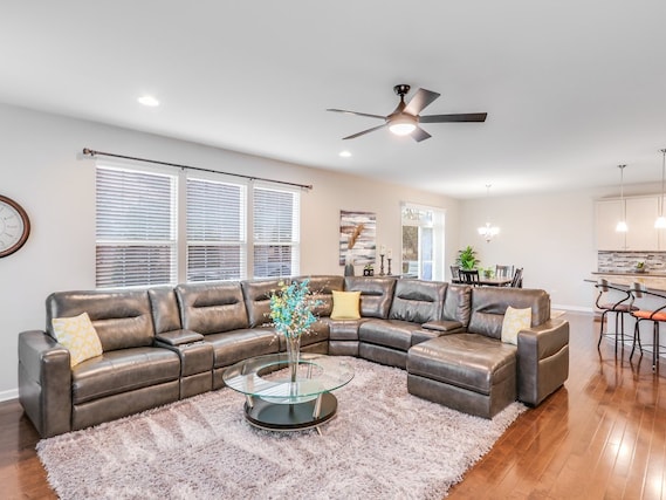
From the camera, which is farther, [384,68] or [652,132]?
[652,132]

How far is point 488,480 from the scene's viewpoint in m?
2.37

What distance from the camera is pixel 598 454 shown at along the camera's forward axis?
8.65 ft

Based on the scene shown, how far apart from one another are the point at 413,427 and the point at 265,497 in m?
1.31

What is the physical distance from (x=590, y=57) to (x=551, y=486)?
279 centimetres

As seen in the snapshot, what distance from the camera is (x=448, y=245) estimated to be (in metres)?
9.80

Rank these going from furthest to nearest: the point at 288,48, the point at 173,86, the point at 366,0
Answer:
1. the point at 173,86
2. the point at 288,48
3. the point at 366,0

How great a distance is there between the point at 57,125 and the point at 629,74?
200 inches

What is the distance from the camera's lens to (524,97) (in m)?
3.30

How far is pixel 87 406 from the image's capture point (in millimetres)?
2961

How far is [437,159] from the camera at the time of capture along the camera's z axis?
18.7 ft

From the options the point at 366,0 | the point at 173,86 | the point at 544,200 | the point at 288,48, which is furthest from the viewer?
the point at 544,200

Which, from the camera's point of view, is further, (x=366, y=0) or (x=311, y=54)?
(x=311, y=54)

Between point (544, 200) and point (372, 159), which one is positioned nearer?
point (372, 159)

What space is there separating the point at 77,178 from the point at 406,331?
12.8ft

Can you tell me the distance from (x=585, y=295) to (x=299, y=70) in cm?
823

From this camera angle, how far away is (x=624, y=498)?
2195 millimetres

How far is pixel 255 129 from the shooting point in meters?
4.28

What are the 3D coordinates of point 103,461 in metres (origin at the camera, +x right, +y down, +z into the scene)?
(-1.52, 1.40, 2.54)

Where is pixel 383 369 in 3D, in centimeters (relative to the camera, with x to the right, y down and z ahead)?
(58, 138, 440)

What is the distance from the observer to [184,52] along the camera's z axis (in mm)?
2624

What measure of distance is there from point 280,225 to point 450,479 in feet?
13.9

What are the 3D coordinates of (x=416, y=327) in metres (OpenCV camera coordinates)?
(0.99, 0.92, 4.52)
